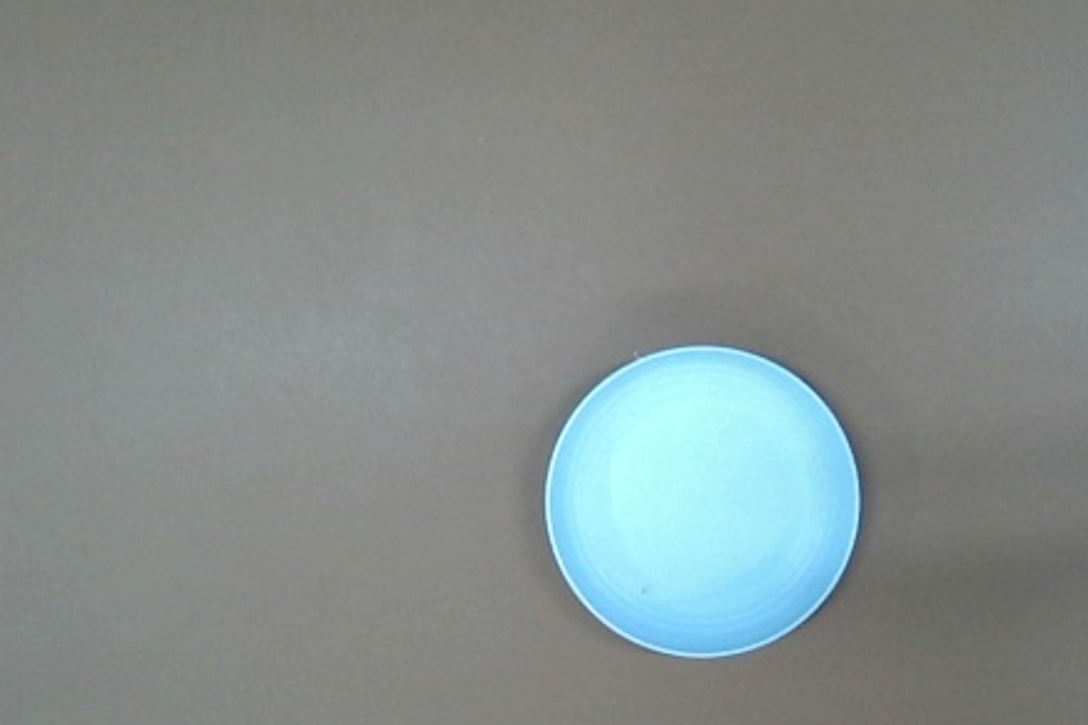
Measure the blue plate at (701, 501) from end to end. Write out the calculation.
Real size ≈ 20.2 cm
Edges: (544, 501), (859, 501)
Size in pixels = 859 - 544 = 315 px
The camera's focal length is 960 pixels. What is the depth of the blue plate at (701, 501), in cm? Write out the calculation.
Depth = focal length · real size / size in pixels = 960 · 20.2 / 315 = 61.6 cm
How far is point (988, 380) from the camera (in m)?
0.625
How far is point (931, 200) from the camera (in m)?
0.616
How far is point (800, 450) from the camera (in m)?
0.621
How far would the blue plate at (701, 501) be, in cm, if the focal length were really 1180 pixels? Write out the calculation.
Depth = focal length · real size / size in pixels = 1180 · 20.2 / 315 = 75.7 cm
